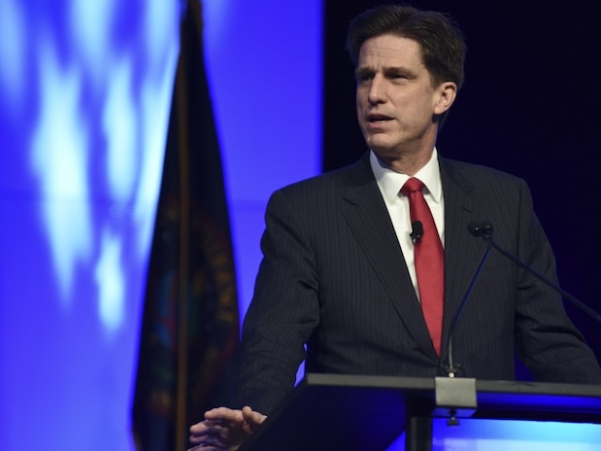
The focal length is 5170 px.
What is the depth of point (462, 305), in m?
7.368
